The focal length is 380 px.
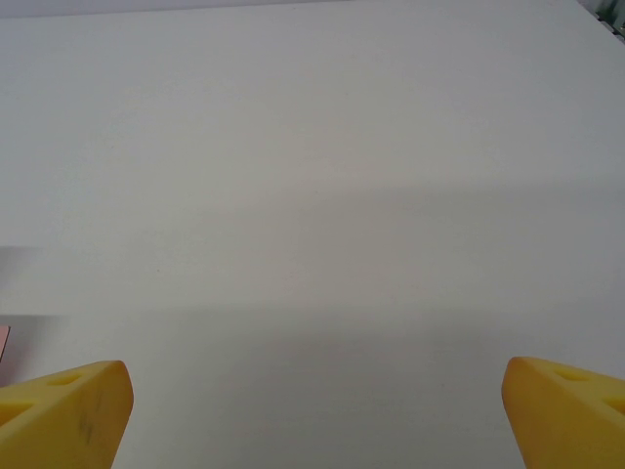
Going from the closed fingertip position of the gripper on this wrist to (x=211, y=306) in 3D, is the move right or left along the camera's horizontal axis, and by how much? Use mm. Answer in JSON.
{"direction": "left", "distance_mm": 48}

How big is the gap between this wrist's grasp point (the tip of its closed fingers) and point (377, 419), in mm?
61

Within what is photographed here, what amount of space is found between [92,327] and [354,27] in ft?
1.038

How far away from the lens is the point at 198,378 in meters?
0.152

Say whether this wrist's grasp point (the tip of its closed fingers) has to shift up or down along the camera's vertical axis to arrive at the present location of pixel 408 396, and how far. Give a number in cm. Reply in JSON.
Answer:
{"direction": "down", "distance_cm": 2.6}

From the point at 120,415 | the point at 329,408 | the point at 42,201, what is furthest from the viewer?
the point at 42,201

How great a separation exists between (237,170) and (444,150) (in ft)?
0.414

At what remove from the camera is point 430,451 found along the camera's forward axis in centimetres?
13.3

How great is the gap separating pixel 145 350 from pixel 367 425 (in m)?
0.096

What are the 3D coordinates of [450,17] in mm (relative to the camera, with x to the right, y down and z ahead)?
(126, -200, 349)

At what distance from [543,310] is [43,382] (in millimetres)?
178

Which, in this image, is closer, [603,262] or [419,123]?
[603,262]

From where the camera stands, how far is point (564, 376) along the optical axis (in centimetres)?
7.9

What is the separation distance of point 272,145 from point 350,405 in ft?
0.532

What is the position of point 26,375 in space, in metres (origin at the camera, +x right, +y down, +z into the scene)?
(-0.119, 0.058, 0.156)

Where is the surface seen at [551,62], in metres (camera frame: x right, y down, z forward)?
(0.184, -0.133, 0.293)

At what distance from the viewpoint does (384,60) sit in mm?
305

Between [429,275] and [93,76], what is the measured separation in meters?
0.307

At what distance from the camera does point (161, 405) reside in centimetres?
14.6

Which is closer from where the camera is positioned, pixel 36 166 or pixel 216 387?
pixel 216 387

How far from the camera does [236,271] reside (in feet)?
0.603

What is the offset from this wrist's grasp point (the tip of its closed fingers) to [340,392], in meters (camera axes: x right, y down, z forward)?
(0.009, 0.025, 0.053)

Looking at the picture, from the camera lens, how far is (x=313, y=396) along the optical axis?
14.6cm

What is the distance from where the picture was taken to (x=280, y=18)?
0.362 meters

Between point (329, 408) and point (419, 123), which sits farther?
point (419, 123)

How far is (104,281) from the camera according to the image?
0.600ft

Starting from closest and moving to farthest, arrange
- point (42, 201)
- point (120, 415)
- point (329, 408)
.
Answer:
point (120, 415), point (329, 408), point (42, 201)
